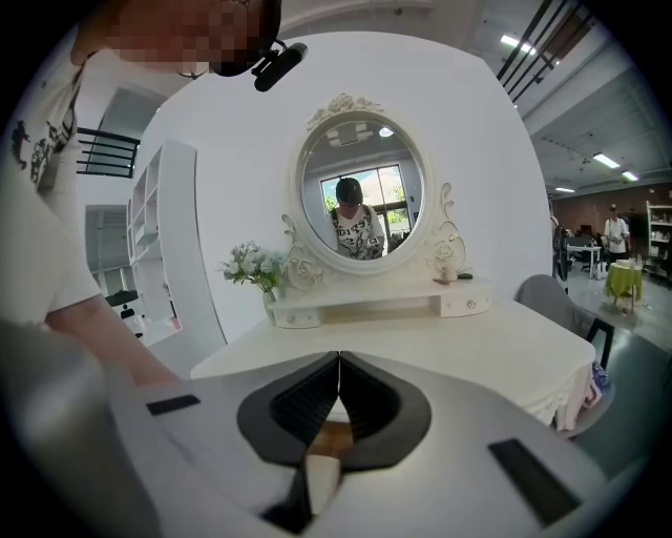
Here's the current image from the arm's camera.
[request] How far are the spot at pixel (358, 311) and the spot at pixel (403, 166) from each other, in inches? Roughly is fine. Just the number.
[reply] 21
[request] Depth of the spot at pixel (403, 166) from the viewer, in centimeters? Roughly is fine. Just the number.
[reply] 47
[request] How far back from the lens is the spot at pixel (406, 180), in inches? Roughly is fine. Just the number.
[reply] 19
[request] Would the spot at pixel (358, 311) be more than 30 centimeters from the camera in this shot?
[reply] yep
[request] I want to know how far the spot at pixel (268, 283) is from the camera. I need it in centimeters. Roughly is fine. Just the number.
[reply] 57
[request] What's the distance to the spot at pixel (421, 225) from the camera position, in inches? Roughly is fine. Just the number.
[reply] 19
